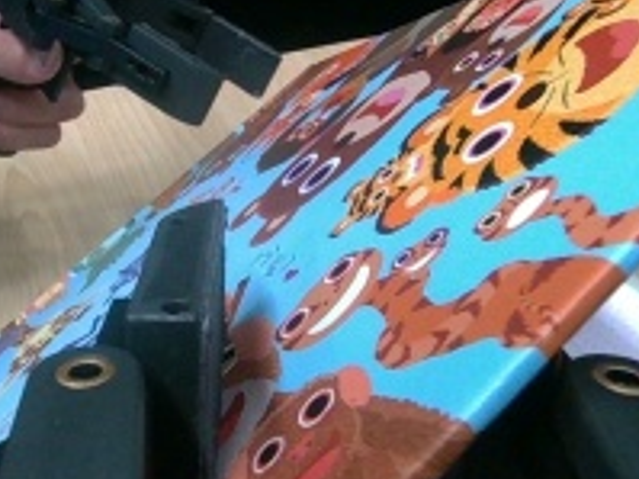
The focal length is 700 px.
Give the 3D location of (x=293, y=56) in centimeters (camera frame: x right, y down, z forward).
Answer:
(-2.4, -16.6, 63.3)

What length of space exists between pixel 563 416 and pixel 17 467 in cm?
5.4

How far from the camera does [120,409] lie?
0.065 m

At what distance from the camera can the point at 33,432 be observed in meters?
0.061

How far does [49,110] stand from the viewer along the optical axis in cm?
32.0

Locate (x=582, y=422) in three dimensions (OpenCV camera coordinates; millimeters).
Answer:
(25, 18, 70)

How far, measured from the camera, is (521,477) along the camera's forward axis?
0.275 ft

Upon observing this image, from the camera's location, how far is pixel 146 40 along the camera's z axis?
0.875ft

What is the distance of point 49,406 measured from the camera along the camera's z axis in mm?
65

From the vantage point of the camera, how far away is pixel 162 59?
0.876 ft

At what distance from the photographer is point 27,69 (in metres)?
0.282

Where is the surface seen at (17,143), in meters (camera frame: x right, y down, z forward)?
(-0.146, -0.047, 0.323)

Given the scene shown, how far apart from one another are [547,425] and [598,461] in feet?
0.045

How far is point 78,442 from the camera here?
0.195ft
